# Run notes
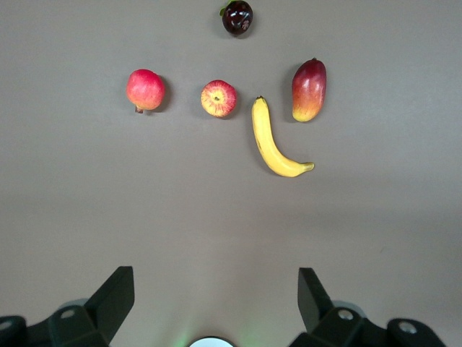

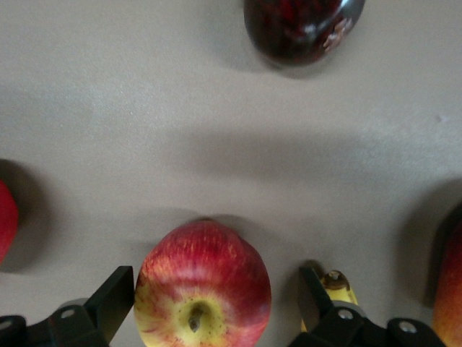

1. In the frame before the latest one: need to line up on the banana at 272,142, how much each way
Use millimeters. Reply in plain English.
Shift it 91 millimeters right and 97 millimeters up.
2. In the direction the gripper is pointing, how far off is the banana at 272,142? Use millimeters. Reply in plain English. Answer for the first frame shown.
The banana at 272,142: 430 millimeters.
